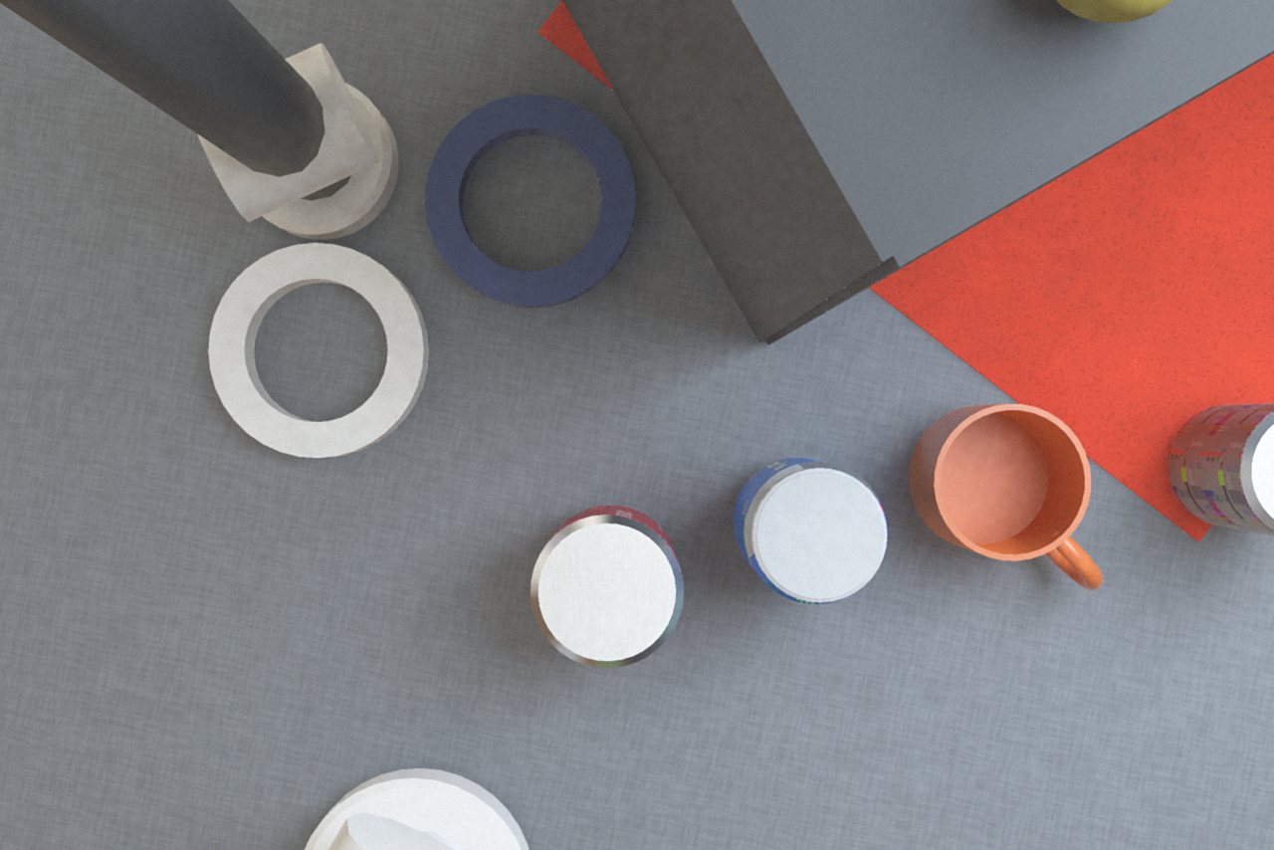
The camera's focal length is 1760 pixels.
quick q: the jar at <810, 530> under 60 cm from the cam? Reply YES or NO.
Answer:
NO
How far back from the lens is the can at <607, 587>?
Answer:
Its depth is about 84.6 cm.
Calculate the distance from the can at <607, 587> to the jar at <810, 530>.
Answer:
Around 10.1 cm, point to point.
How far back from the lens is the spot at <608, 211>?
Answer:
I'd estimate 93.2 cm.
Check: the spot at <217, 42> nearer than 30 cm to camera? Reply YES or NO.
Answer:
NO
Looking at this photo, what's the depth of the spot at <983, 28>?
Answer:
The depth is 47.8 cm.
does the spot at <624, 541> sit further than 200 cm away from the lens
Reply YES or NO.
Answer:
NO
